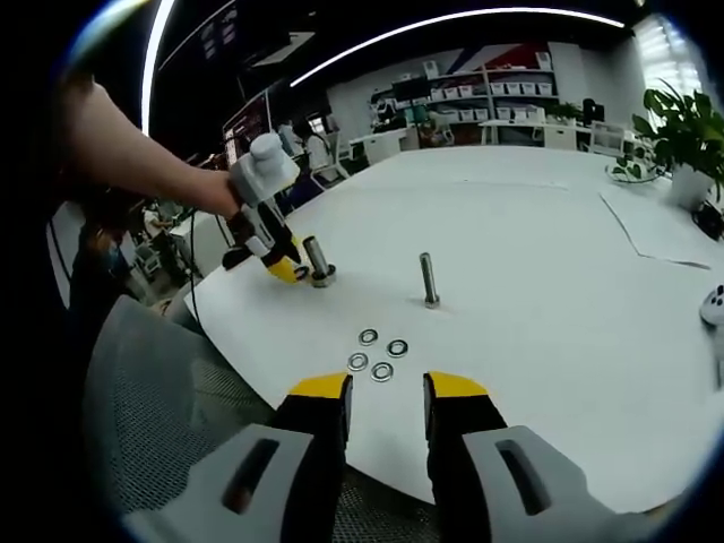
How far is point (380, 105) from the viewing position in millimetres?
4488

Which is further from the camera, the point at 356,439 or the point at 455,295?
the point at 455,295

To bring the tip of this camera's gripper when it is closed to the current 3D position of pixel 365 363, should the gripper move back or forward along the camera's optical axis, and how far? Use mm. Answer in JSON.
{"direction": "forward", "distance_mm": 76}

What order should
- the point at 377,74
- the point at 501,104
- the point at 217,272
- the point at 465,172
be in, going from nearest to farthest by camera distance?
the point at 217,272 → the point at 465,172 → the point at 501,104 → the point at 377,74

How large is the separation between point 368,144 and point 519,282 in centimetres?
382.2

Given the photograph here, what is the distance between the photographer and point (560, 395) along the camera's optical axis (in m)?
0.123

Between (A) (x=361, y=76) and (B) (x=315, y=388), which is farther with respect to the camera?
(A) (x=361, y=76)

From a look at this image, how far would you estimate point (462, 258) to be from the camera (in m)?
0.294

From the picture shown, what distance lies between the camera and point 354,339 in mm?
231

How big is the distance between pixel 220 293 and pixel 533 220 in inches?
23.16

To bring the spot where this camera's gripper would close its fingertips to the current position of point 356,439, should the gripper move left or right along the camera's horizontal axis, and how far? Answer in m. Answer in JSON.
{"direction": "left", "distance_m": 0.027}

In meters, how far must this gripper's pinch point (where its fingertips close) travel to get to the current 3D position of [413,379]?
0.064

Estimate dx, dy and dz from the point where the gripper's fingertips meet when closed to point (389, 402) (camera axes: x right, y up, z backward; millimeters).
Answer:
(-3, -48, -40)

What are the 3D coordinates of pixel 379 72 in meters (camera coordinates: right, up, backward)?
(0.023, 4.645, -4.202)

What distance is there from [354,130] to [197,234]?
503.4cm

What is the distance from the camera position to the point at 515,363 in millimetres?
161

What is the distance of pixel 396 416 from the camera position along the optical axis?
0.511 ft

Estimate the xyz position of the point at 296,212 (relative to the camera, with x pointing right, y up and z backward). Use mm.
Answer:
(-253, 181, -697)

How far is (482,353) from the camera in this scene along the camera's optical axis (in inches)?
7.09

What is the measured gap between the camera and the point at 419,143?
3.838 metres

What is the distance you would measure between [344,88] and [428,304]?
6.591m

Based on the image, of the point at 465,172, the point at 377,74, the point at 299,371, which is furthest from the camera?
the point at 377,74

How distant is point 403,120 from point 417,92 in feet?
2.886

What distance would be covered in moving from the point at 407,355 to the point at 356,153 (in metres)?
4.229

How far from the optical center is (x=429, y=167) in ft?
2.396

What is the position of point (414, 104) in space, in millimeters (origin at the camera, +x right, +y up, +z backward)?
(655, 3020, -3561)

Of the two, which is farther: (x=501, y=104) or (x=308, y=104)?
(x=308, y=104)
